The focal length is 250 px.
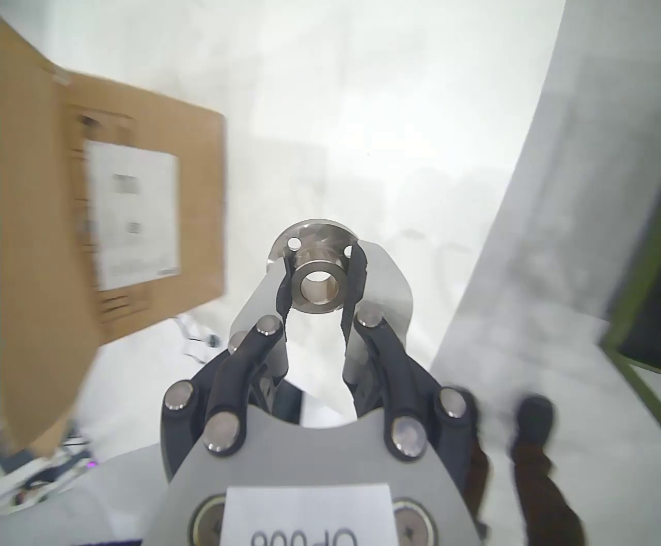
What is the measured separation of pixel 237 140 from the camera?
284 mm

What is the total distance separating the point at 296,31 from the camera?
21.7 centimetres

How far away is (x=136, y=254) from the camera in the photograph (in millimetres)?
239

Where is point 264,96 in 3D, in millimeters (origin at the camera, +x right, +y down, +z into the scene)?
(-58, -177, 252)

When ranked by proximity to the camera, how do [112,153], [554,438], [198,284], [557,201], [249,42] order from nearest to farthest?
[112,153]
[249,42]
[198,284]
[557,201]
[554,438]

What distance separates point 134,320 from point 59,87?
20.9 cm

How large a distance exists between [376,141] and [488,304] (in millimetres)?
733

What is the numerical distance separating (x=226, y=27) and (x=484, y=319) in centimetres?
89.1

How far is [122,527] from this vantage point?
0.37 m

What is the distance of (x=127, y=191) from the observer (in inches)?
8.62

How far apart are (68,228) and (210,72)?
229 mm

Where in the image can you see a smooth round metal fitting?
(315, 275)

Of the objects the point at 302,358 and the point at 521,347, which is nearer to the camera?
the point at 302,358

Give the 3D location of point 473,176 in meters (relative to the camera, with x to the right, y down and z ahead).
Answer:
(0.115, -0.067, 0.178)

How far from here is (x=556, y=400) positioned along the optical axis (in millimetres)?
683

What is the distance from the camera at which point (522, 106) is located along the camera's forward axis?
15.3cm

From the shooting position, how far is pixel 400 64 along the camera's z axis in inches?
7.22

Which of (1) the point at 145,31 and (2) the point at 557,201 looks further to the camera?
(2) the point at 557,201
